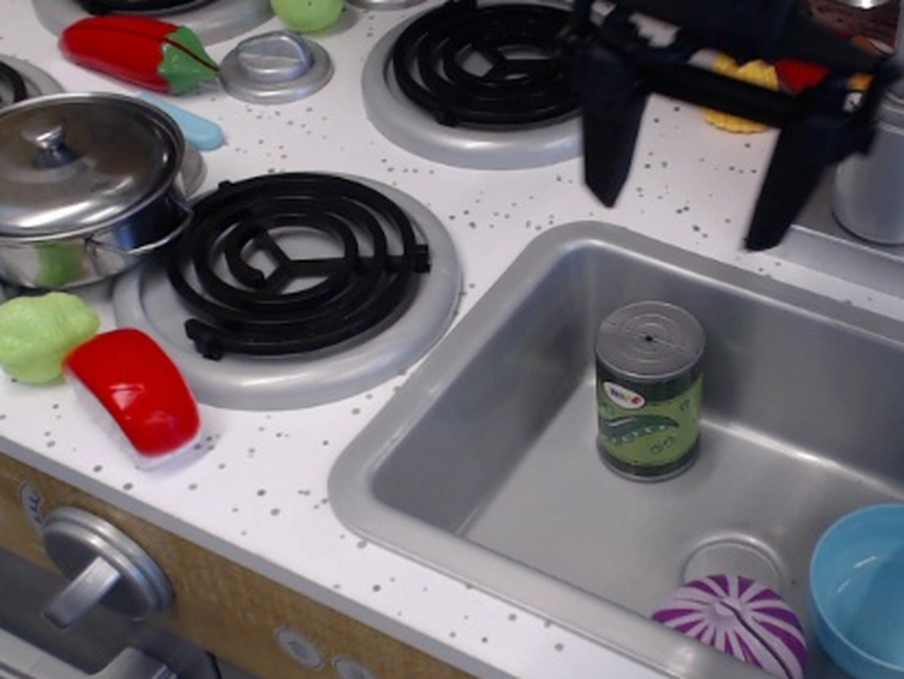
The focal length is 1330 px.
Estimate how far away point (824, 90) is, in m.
0.39
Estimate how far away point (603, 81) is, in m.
0.40
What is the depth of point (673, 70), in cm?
39.8
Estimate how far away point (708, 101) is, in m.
0.40
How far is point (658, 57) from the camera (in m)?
0.40
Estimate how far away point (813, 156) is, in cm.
39.2
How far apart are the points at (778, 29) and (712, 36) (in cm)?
1.9
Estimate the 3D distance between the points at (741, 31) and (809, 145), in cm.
3.9
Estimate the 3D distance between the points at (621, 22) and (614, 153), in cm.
3.9
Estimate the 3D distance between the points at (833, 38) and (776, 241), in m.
0.06
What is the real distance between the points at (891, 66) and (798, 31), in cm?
3.0
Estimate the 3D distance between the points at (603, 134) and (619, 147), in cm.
0.7
